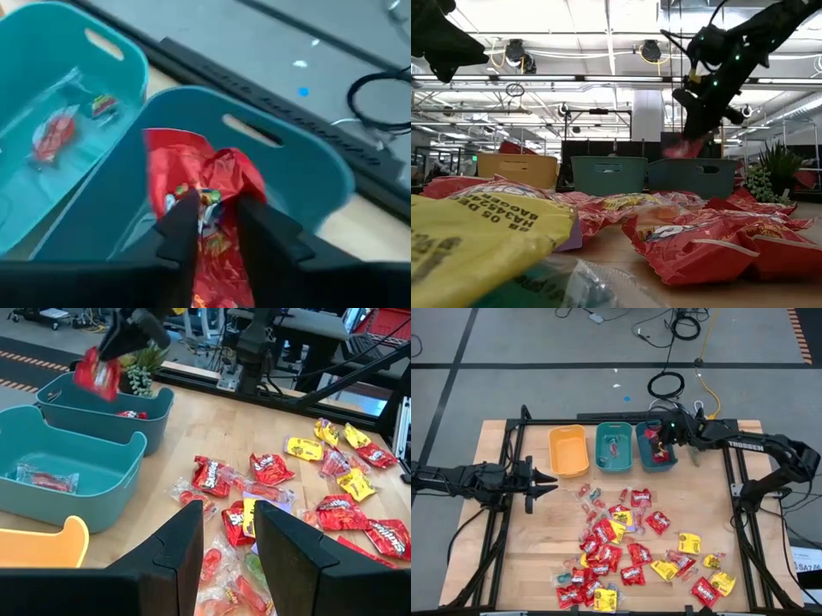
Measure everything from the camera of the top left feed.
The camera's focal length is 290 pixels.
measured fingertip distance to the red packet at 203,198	0.010 meters
